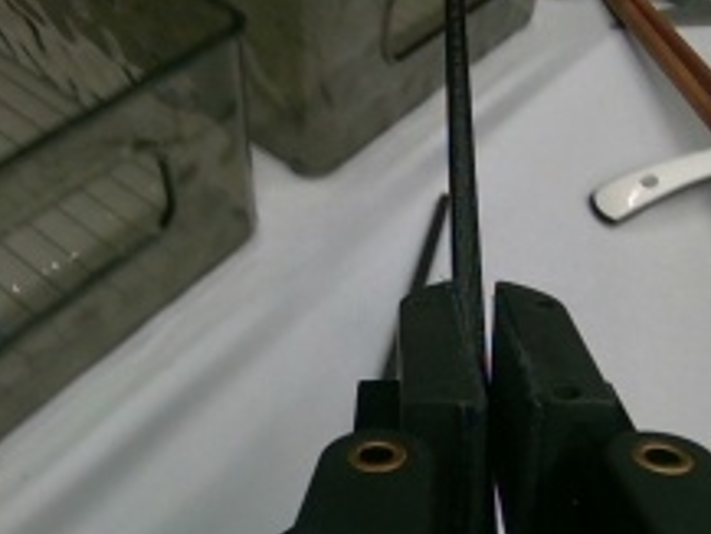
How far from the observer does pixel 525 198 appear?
254 mm

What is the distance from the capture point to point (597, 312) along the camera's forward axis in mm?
224

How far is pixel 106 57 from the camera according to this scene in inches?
9.49

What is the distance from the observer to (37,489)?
0.18 m

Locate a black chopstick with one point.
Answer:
(460, 152)

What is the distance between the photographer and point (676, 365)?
21.2 cm

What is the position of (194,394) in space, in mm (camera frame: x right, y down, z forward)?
(-44, 36, 202)

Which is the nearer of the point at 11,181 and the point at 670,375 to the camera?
the point at 11,181

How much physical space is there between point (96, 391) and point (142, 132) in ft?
0.25

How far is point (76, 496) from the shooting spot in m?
0.18

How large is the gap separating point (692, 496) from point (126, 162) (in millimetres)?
146

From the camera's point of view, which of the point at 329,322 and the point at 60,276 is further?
the point at 329,322

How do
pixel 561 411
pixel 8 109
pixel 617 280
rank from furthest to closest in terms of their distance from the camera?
pixel 8 109, pixel 617 280, pixel 561 411

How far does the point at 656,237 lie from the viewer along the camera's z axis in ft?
0.81

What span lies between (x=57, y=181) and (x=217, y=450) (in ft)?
0.26

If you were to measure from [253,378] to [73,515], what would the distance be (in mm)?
57

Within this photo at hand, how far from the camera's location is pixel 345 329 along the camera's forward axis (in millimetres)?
217

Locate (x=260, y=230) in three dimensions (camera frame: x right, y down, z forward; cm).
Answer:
(-3.1, -1.2, 24.0)
